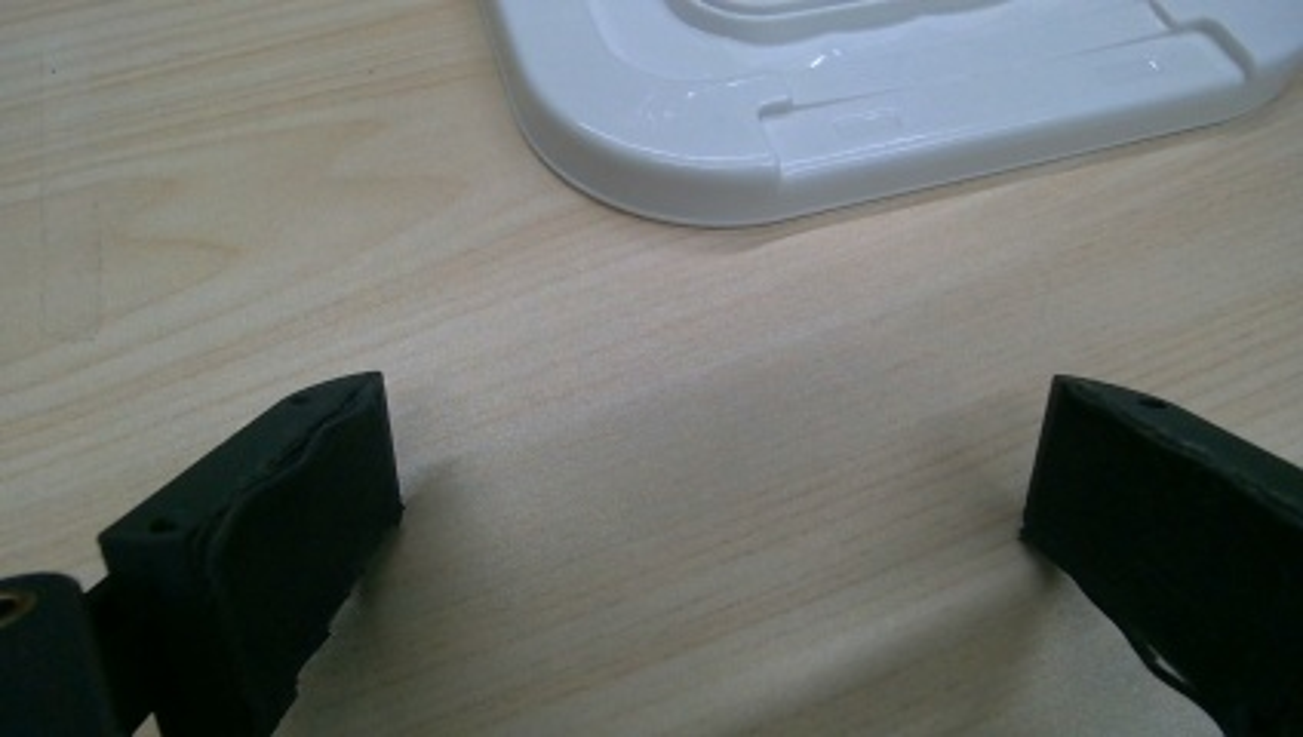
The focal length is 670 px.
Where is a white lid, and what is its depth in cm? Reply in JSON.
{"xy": [717, 112], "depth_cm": 11.7}
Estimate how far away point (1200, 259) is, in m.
0.117
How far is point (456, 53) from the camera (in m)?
0.142
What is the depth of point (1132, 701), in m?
0.087
